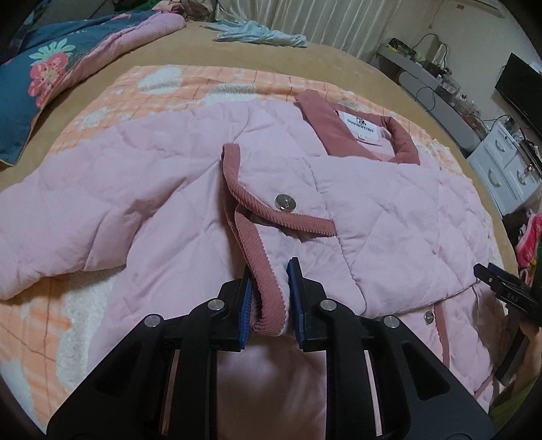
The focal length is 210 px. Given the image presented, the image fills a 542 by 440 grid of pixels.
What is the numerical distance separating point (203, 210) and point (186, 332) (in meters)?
0.097

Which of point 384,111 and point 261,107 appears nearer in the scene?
point 261,107

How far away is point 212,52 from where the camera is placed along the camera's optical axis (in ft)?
1.544

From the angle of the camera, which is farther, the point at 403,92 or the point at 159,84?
the point at 403,92

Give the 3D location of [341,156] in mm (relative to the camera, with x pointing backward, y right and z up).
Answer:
(-239, 87, 73)

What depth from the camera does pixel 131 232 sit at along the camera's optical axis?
0.123 meters

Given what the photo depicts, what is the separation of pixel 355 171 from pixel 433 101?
1.916 m

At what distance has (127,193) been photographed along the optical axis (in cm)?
12.6

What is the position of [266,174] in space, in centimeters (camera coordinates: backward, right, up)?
(-15.1, -0.3, 3.0)

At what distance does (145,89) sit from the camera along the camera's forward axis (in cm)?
28.2

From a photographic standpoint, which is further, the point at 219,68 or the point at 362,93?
the point at 362,93

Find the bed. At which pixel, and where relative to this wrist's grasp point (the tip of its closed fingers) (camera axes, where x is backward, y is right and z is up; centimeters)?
(339,64), offset (-59.3, 30.9, 71.6)

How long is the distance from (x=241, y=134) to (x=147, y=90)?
0.247m

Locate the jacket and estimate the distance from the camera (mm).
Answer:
[176,190], 149 mm

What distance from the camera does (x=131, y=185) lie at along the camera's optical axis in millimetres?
132

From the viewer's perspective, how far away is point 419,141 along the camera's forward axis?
1.328 ft

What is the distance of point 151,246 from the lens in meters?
0.119

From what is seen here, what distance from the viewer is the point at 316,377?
101mm

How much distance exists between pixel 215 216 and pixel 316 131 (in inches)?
7.25
